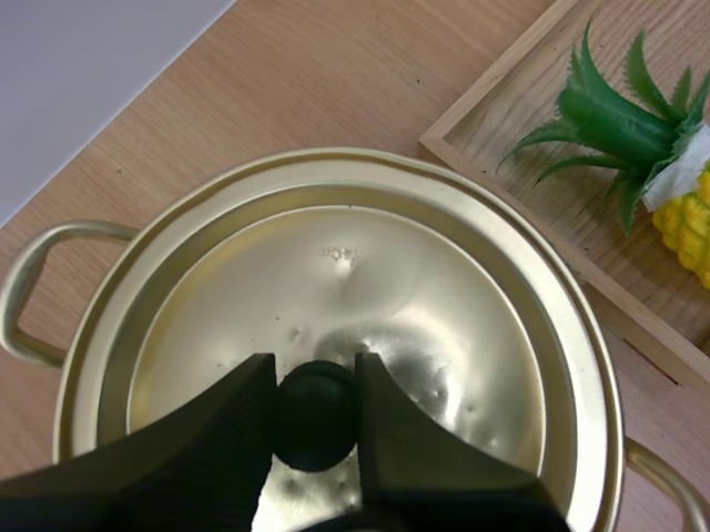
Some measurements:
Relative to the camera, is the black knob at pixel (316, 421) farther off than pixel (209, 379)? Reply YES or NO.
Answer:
NO
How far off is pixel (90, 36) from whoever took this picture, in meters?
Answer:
0.255m
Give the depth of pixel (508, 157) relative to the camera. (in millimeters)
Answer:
210mm
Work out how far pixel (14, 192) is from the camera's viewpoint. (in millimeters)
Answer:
237mm
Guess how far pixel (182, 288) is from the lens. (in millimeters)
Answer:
147mm
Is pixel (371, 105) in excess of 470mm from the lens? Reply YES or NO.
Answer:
NO
